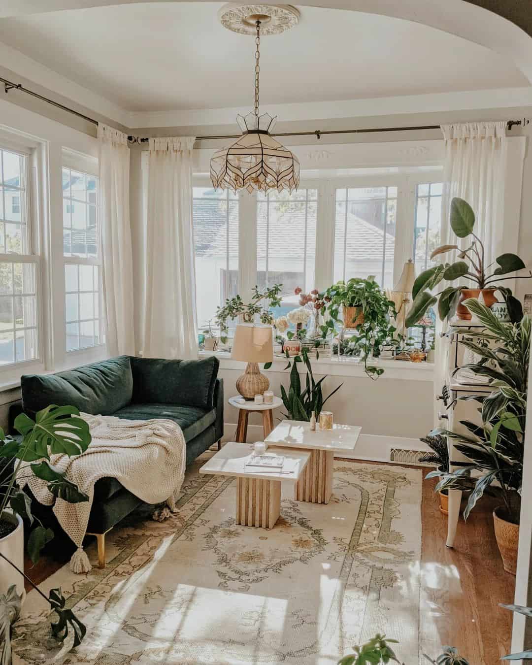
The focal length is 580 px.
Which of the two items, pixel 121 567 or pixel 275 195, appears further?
pixel 275 195

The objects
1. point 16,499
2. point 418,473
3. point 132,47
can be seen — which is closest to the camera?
point 16,499

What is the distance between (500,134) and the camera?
13.7 ft

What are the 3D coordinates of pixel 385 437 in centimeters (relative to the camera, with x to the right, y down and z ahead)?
(98, 86, 474)

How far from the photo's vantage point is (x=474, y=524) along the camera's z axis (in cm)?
351

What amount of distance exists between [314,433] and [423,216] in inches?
83.3

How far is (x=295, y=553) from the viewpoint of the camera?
307 centimetres

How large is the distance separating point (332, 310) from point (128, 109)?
2.41 meters

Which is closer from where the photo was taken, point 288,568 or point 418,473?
point 288,568

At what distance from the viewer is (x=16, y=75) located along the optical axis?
143 inches

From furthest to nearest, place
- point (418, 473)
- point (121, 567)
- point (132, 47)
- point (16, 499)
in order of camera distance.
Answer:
1. point (418, 473)
2. point (132, 47)
3. point (121, 567)
4. point (16, 499)

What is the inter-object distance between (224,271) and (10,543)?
3.26 metres

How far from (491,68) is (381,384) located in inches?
94.6

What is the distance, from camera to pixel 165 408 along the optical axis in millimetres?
4309

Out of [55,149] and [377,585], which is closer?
[377,585]

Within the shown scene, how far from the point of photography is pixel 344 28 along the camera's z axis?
10.3 ft

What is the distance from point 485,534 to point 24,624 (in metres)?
2.48

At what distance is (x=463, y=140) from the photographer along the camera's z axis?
14.0ft

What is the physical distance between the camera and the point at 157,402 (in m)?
4.53

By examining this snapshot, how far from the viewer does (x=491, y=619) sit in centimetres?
250

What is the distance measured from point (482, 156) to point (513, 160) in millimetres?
219

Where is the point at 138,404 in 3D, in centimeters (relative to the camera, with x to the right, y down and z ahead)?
(-99, 56, 448)

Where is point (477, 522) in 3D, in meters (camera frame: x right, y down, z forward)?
(1.29, 1.16, 3.54)
